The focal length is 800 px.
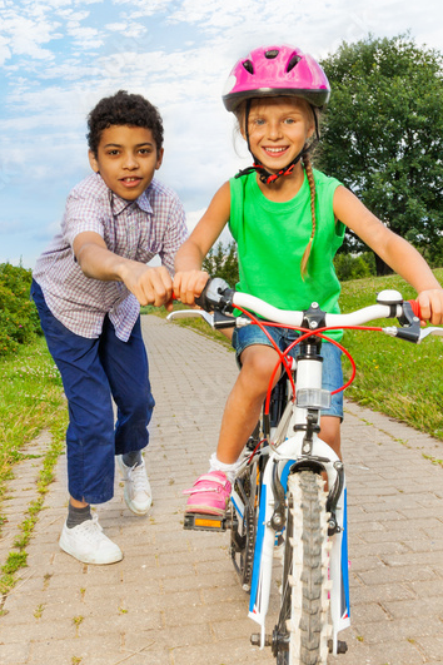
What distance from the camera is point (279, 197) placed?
2.97m

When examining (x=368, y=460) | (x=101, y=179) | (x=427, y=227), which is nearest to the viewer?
(x=101, y=179)

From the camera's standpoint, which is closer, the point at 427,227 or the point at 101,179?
the point at 101,179

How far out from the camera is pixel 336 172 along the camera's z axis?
35.2 metres

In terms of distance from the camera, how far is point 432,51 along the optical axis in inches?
1477

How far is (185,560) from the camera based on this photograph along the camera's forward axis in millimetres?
4194

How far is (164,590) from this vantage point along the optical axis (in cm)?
381

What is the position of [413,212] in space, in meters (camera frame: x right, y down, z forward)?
(8.01, -5.03, 33.21)

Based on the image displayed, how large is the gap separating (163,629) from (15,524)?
1738mm

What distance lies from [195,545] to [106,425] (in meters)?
0.88

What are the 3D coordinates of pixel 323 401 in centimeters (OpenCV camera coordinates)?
(27, 18, 217)

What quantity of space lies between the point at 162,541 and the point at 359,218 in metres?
2.40

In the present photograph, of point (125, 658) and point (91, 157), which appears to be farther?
point (91, 157)

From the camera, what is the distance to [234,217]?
3013 mm

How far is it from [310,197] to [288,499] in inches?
47.4

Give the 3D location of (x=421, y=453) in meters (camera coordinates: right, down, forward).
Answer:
(1.51, 0.91, 6.15)

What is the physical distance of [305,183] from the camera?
2958 mm

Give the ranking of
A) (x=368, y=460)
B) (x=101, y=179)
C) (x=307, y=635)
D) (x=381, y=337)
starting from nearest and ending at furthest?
(x=307, y=635) → (x=101, y=179) → (x=368, y=460) → (x=381, y=337)

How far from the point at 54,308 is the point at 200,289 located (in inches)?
72.8

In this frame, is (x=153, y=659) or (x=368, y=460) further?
(x=368, y=460)

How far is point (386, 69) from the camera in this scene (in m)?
36.4

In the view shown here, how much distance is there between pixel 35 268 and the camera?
404cm

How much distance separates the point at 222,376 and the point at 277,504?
29.7 feet
